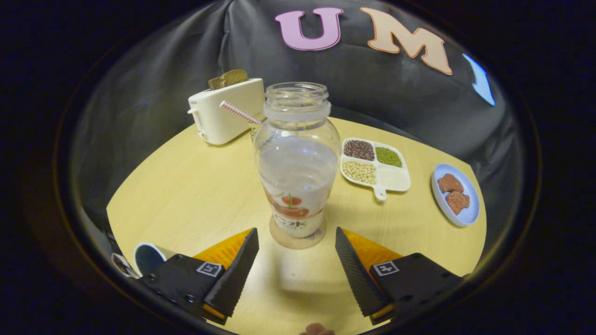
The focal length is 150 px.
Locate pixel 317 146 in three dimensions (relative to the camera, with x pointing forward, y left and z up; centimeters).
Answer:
(9.2, -1.0, 1.9)

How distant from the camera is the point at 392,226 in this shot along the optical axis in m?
0.204

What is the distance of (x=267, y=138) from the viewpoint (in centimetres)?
9.3

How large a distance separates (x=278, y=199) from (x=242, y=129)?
365 millimetres

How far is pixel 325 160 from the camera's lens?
0.314ft

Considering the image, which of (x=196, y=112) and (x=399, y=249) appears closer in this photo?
(x=399, y=249)

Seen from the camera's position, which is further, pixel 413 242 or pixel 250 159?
pixel 250 159

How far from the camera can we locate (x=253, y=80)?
33.8 cm

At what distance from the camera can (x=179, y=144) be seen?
40.2cm

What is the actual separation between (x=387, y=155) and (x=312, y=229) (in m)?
0.249

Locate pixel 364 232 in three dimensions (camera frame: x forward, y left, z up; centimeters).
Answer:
(20.3, -9.7, -10.3)

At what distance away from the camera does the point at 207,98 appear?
0.841ft

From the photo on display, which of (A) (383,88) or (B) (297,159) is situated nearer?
(B) (297,159)

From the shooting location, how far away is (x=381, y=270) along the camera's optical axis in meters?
0.062

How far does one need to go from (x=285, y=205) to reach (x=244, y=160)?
0.243m

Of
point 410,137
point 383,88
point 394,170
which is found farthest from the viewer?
point 410,137

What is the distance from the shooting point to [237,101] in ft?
1.088

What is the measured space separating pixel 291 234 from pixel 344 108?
1.892ft

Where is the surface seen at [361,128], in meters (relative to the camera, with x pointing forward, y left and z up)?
(0.405, -0.176, 0.150)

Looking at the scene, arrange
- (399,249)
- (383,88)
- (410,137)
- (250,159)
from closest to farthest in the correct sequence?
(399,249), (250,159), (383,88), (410,137)

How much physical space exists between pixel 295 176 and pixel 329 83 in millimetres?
588

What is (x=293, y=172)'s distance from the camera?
3.76 inches

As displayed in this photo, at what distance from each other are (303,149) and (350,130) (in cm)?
36.0
